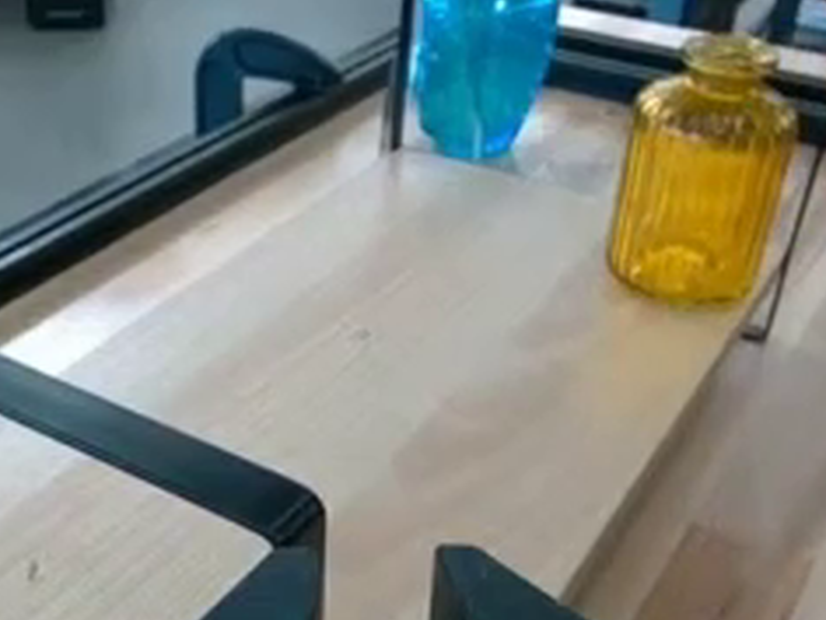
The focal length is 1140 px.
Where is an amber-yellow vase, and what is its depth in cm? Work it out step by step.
Position in the image: (715, 127)
Endpoints: (681, 303), (732, 35)
Size in pixels = √((732 − 681)² + (303 − 35)²) = 273 px
Physical size ≈ 10.5 cm
Depth = focal length × physical size / size in pixels = 1140 × 10.5 / 273 = 43.8 cm
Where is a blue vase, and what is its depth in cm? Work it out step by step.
Position in the image: (481, 12)
Endpoints: (420, 32), (552, 49)
Size in pixels = √((552 − 420)² + (49 − 32)²) = 133 px
Physical size ≈ 7.8 cm
Depth = focal length × physical size / size in pixels = 1140 × 7.8 / 133 = 66.9 cm
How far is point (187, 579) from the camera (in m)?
0.33
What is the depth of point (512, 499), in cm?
36.0
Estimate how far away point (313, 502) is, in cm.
14.5
